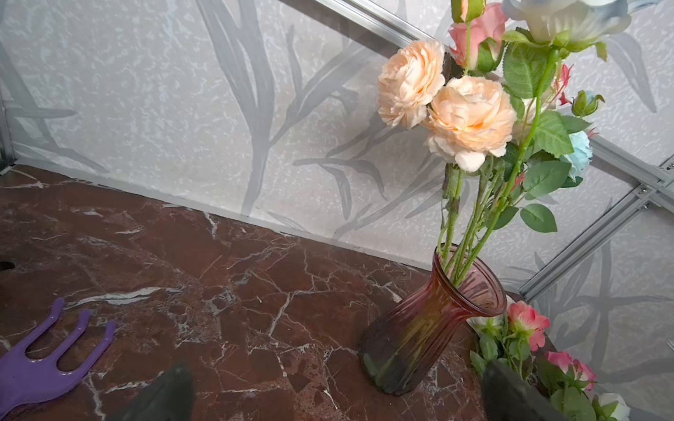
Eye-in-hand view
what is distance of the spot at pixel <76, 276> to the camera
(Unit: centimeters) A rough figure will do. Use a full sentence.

In this image, the depth of the spot at pixel <76, 276> is roughly 38 centimetres.

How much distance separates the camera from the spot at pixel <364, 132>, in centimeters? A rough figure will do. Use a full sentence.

The photo places the spot at pixel <364, 132> at a depth of 54 centimetres.

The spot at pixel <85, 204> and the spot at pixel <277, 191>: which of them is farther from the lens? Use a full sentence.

Comparing how far the spot at pixel <85, 204> and the spot at pixel <277, 191> are from the camera, the farther is the spot at pixel <277, 191>.

